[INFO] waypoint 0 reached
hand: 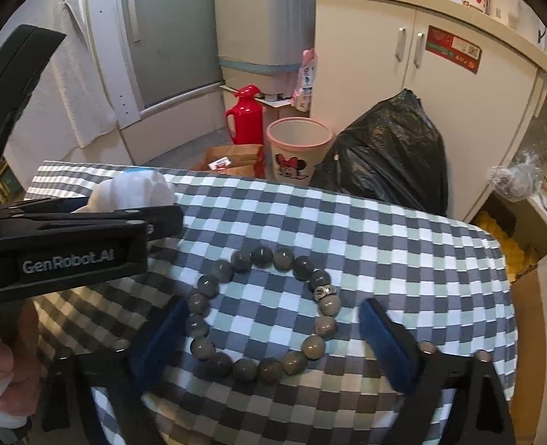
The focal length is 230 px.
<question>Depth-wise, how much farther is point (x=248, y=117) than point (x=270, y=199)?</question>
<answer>25.2 inches</answer>
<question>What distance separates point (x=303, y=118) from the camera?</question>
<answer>33.0 inches</answer>
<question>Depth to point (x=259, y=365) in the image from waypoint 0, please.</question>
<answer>3.5 inches</answer>
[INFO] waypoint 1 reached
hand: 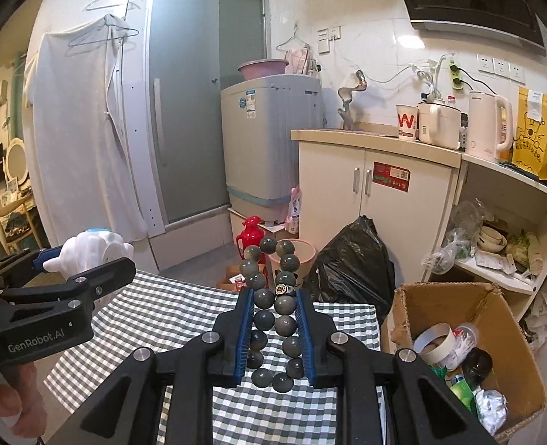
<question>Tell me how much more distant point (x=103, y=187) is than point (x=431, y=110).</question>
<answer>15.8 inches</answer>
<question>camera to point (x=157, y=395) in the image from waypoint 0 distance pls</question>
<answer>3.0 inches</answer>
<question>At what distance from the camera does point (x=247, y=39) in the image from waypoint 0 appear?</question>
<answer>27.2 inches</answer>
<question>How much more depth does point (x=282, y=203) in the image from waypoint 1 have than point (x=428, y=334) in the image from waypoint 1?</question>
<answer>35.0 inches</answer>
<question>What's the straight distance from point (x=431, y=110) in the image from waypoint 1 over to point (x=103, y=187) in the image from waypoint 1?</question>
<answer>56.5 inches</answer>
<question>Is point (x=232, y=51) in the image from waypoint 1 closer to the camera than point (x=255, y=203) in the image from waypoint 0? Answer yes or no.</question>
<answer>No</answer>
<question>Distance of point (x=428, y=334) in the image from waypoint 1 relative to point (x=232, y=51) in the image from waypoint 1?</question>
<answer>68.5 inches</answer>
